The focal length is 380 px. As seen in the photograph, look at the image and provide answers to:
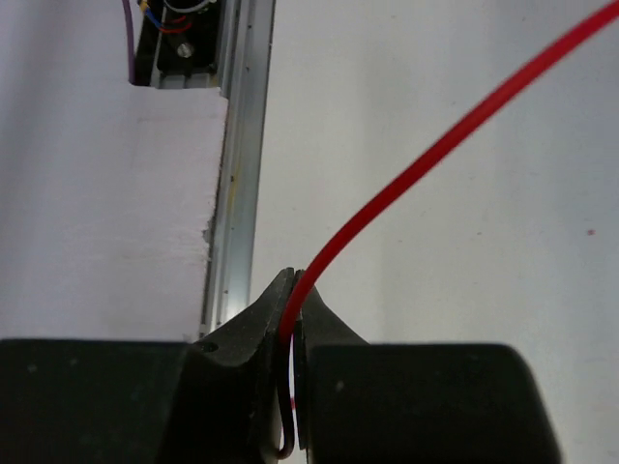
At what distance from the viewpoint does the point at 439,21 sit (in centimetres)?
40.0

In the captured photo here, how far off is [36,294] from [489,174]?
1.481 ft

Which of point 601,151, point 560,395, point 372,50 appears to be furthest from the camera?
point 372,50

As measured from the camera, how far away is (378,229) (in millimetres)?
345

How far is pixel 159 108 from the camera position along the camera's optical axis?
415 mm

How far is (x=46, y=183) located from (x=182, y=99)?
0.173m

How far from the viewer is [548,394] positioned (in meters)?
0.288

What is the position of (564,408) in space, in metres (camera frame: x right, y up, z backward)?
(0.194, -0.130, -0.285)

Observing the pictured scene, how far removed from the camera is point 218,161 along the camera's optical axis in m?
0.386

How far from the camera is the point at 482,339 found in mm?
307

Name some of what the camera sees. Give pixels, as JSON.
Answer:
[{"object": "thin red cord", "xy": [435, 158]}]

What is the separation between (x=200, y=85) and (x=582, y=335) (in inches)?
17.17

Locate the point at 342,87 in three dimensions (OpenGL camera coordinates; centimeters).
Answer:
(3.4, 15.6, -39.2)

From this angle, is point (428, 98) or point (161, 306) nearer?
point (161, 306)

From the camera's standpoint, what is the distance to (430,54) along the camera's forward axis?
39.0cm

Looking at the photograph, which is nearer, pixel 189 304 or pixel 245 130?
pixel 189 304

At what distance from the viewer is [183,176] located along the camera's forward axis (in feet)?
1.267
